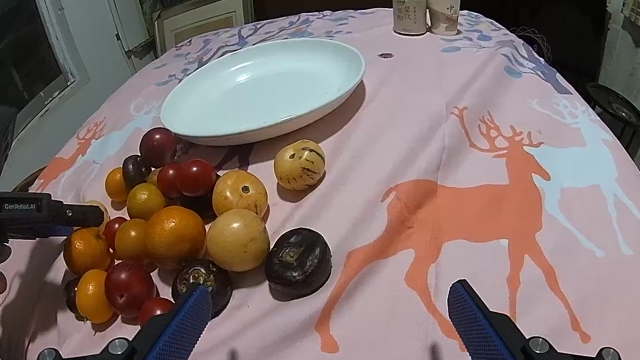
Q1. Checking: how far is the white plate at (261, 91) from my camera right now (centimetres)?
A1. It's 35.9 cm away.

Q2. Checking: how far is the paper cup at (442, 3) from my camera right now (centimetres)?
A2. It's 42.8 cm away.

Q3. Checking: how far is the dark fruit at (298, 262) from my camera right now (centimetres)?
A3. It's 16.9 cm away.

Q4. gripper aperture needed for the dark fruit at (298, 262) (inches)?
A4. About 1.6 in.

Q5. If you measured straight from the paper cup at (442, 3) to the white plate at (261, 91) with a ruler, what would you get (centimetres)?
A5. About 37.8 cm.

